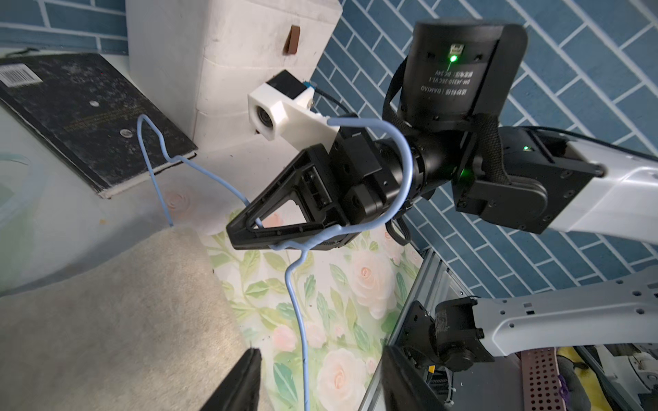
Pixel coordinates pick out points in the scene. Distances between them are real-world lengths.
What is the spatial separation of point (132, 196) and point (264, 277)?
0.694 feet

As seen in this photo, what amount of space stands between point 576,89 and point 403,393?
0.60 meters

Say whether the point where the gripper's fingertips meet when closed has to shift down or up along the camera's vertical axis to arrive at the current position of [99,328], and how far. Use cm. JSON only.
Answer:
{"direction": "down", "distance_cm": 4.2}

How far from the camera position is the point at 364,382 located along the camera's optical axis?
0.37 metres

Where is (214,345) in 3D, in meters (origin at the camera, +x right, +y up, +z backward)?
(-0.104, -0.114, -0.224)

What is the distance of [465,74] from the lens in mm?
140

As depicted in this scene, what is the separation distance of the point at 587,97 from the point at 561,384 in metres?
0.57

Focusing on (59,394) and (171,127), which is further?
(171,127)

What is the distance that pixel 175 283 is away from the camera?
229 millimetres

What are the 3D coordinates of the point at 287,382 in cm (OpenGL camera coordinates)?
(-4.6, -20.5, -31.1)

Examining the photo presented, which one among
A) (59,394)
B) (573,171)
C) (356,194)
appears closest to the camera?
(356,194)

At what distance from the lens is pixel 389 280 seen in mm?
517

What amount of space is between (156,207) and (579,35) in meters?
0.71

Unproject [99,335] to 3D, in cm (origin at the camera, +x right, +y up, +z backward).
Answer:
(-20.0, -9.7, -20.7)

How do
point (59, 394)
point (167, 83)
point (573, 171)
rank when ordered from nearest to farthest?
point (573, 171) → point (59, 394) → point (167, 83)

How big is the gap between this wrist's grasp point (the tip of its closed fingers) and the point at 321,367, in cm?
29.5

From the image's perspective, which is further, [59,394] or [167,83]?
[167,83]

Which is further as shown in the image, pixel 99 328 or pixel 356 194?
pixel 99 328

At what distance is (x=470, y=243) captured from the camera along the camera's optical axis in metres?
0.62

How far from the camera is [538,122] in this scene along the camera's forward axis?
0.45m

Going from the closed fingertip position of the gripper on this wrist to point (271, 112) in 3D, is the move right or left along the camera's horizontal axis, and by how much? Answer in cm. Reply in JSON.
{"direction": "left", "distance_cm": 3.8}

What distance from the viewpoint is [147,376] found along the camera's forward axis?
202 millimetres

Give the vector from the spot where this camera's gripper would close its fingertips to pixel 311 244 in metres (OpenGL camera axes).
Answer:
(-0.007, 0.035, -0.059)

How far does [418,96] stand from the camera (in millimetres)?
159

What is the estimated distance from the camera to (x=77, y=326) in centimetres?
20.7

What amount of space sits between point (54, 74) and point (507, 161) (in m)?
0.56

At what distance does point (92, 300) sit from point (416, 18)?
2.255 ft
